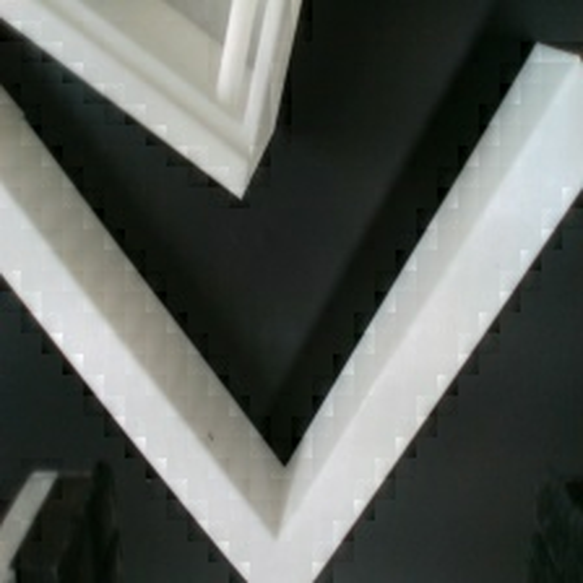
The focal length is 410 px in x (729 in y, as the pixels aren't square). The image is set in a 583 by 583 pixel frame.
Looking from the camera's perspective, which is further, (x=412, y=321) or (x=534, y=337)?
(x=534, y=337)

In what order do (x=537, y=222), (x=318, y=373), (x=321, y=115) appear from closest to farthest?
(x=537, y=222) → (x=321, y=115) → (x=318, y=373)

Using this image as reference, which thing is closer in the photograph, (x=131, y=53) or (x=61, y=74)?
(x=131, y=53)

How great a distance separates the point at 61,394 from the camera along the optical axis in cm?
21.1

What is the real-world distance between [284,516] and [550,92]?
137 millimetres

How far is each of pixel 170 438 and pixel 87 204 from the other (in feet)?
0.233

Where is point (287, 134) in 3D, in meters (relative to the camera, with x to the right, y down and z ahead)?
(-0.003, -0.036, 0.172)

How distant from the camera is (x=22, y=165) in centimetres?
17.1

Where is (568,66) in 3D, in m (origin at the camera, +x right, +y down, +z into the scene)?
(0.088, -0.040, 0.132)

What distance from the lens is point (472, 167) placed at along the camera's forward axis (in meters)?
0.161

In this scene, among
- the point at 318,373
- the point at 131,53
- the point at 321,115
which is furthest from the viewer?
the point at 318,373

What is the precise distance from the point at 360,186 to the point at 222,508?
99mm

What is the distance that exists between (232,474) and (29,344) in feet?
0.369

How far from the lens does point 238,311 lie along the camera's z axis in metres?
0.191

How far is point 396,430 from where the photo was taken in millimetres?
161

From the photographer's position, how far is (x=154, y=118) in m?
0.116

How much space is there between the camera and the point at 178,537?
224mm

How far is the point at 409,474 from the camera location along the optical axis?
0.202 metres

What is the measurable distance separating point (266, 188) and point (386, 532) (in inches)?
4.56

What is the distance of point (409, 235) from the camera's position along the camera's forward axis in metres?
0.176

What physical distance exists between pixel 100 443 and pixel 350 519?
0.133 metres

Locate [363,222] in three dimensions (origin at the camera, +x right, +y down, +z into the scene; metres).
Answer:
(0.029, -0.016, 0.177)

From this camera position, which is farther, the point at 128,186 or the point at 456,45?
the point at 128,186
